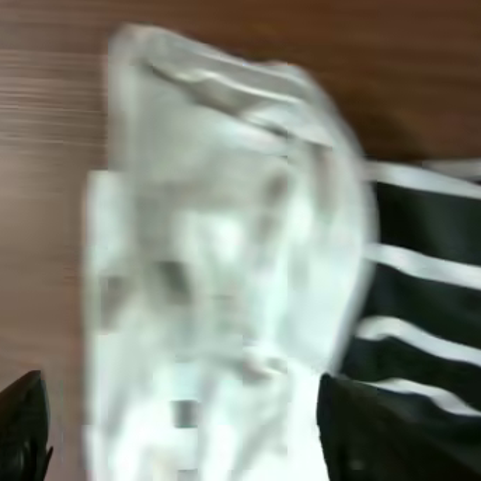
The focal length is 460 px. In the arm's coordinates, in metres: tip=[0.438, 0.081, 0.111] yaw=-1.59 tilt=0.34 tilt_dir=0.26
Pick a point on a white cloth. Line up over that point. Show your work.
White cloth: pixel (226, 257)
Going straight down, the gripper lands at: (218, 281)
Gap right in the image ≈ 0.004 m
Gap up in the image ≈ 0.010 m
Image right, in the arm's axes = (cos(yaw), sin(yaw)) = (cos(-1.59), sin(-1.59)) = (-0.019, -1.000)
Image up, in the arm's axes = (-sin(yaw), cos(yaw)) = (1.000, -0.019)
Move = gap right × image right + gap up × image up = 0.004 × (-0.019, -1.000) + 0.010 × (1.000, -0.019) = (0.010, -0.004) m
New position = tip + move = (0.438, 0.081) + (0.010, -0.004) = (0.448, 0.077) m
Length of the move = √(0.010² + (-0.004)²) = 0.011 m
Lined up before moving (within 0.02 m)? 0.011 < 0.02, so yes
